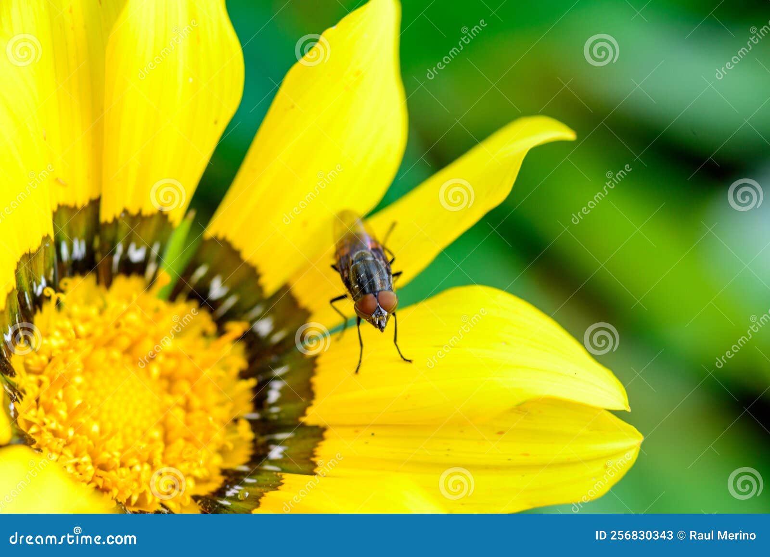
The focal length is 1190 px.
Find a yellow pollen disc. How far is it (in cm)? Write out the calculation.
Location: (134, 393)
Opposite edges: (35, 317), (232, 467)
Span in pixels = √((232 − 35)² + (467 − 317)²) = 248 px
True span ≈ 1.9 cm
Distance from the camera = focal length × true span / span in pixels = 1190 × 1.9 / 248 = 9.1 cm
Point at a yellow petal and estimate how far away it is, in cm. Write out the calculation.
Location: (466, 464)
Opposite edges: (263, 498), (638, 445)
Span in pixels = √((638 − 263)² + (498 − 445)²) = 379 px
True span ≈ 2.8 cm
Distance from the camera = focal length × true span / span in pixels = 1190 × 2.8 / 379 = 8.8 cm
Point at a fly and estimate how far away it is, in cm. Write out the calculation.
Location: (365, 275)
Opposite edges: (349, 211), (401, 359)
Span in pixels = √((401 − 349)² + (359 − 211)²) = 157 px
True span ≈ 1.2 cm
Distance from the camera = focal length × true span / span in pixels = 1190 × 1.2 / 157 = 9.1 cm
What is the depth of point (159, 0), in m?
0.087
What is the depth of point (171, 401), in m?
0.092
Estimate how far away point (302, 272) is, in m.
0.096
